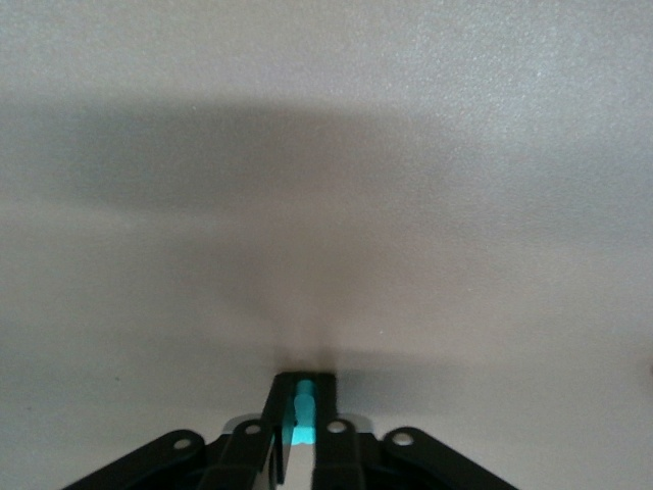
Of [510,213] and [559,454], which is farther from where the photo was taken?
[559,454]

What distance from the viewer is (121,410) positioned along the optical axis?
0.540 ft

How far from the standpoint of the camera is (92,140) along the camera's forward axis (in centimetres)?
12.7

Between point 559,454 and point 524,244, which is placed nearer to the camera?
point 524,244

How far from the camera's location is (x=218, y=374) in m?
0.16

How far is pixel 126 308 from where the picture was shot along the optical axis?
0.485ft

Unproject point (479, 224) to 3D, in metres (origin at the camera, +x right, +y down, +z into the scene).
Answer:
(0.050, -0.009, 0.133)

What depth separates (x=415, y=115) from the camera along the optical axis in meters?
0.12

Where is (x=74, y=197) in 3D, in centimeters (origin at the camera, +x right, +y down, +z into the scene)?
(-8.7, -1.8, 13.4)

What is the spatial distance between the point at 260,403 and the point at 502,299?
0.338ft

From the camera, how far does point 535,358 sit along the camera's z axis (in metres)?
0.15

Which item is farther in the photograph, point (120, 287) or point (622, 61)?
point (120, 287)

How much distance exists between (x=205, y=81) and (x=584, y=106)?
11.6 centimetres

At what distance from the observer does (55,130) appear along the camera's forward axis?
0.13 metres

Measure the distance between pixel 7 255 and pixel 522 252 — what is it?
183 millimetres

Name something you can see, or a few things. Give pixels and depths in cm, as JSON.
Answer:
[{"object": "teal letter", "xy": [303, 419], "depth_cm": 14.5}]

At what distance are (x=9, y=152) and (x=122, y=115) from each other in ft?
0.14

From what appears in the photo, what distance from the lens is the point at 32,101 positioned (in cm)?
12.4
